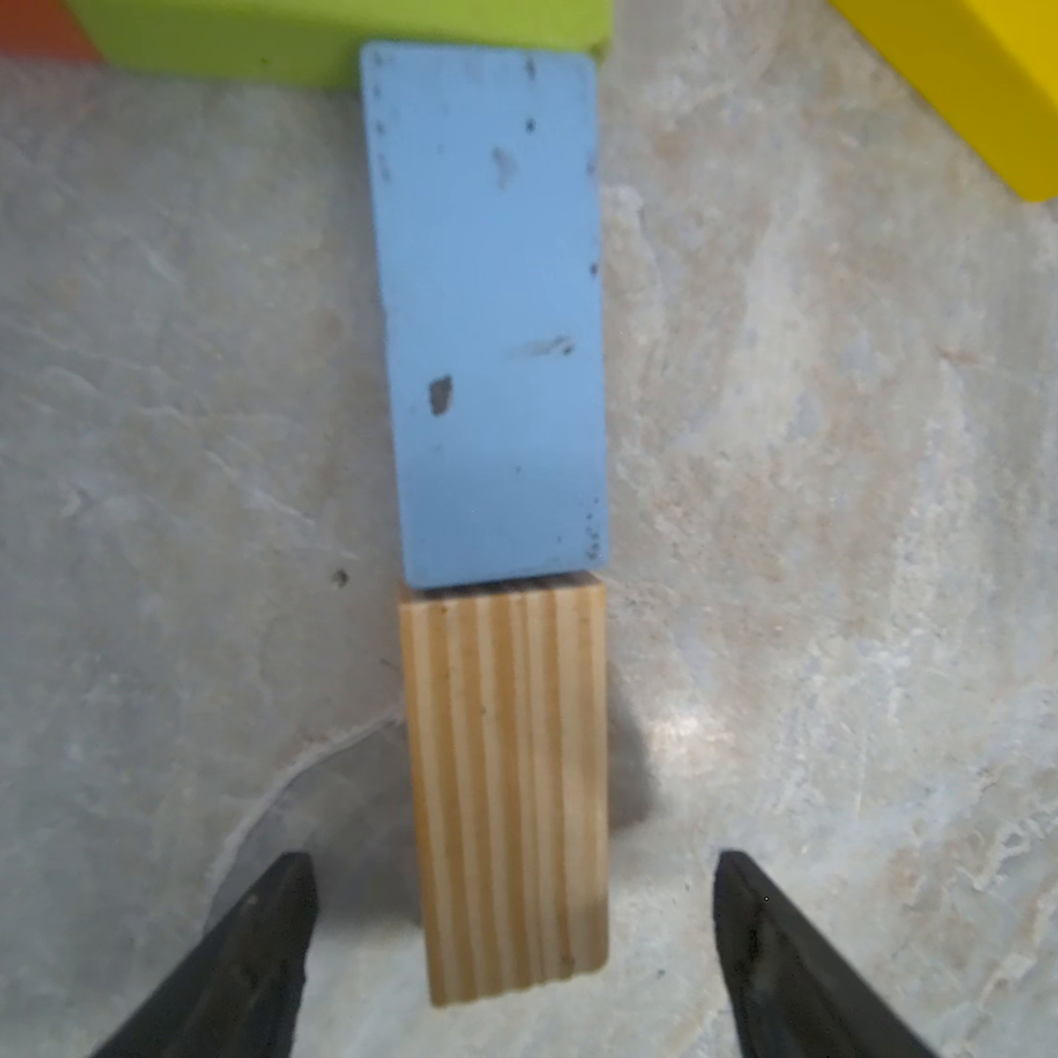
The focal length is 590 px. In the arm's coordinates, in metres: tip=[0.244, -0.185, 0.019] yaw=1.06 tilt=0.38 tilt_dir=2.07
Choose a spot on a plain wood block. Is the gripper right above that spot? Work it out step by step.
Plain wood block: at (507, 787)
Where the gripper would land: (516, 873)
Gap right in the image ~ -0.002 m
Gap up in the image ~ 0.018 m
Image right, in the arm's axes = (cos(yaw), sin(yaw)) = (cos(1.06), sin(1.06)) = (0.489, 0.872)
Image up, in the arm's axes = (-sin(yaw), cos(yaw)) = (-0.872, 0.489)
Move = gap right * image right + gap up * image up = -0.002 * (0.489, 0.872) + 0.018 * (-0.872, 0.489) = (-0.017, 0.007) m
Goal = tip + move = (0.244, -0.185) + (-0.017, 0.007) = (0.227, -0.178) m
Distance to move = sqrt((-0.017)**2 + 0.007**2) = 0.018 m
Lined up (within 0.02 m)? 0.018 < 0.02, so yes
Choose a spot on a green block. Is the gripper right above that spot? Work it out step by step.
Green block: at (341, 36)
Where the gripper would land: (516, 873)
Gap right in the image ~ -0.022 m
Gap up in the image ~ 0.107 m
Image right, in the arm's axes = (cos(yaw), sin(yaw)) = (cos(1.06), sin(1.06)) = (0.489, 0.872)
Image up, in the arm's axes = (-sin(yaw), cos(yaw)) = (-0.872, 0.489)
Move = gap right * image right + gap up * image up = -0.022 * (0.489, 0.872) + 0.107 * (-0.872, 0.489) = (-0.104, 0.033) m
Goal = tip + move = (0.244, -0.185) + (-0.104, 0.033) = (0.140, -0.152) m
Distance to move = sqrt((-0.104)**2 + 0.033**2) = 0.109 m
Lined up (within 0.02 m)? 0.109 >= 0.02, so no
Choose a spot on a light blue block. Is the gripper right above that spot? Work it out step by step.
Light blue block: at (494, 311)
Where the gripper would land: (516, 873)
Gap right in the image ~ -0.005 m
Gap up in the image ~ 0.079 m
Image right, in the arm's axes = (cos(yaw), sin(yaw)) = (cos(1.06), sin(1.06)) = (0.489, 0.872)
Image up, in the arm's axes = (-sin(yaw), cos(yaw)) = (-0.872, 0.489)
Move = gap right * image right + gap up * image up = -0.005 * (0.489, 0.872) + 0.079 * (-0.872, 0.489) = (-0.071, 0.034) m
Goal = tip + move = (0.244, -0.185) + (-0.071, 0.034) = (0.173, -0.151) m
Distance to move = sqrt((-0.071)**2 + 0.034**2) = 0.079 m
Lined up (within 0.02 m)? 0.079 >= 0.02, so no
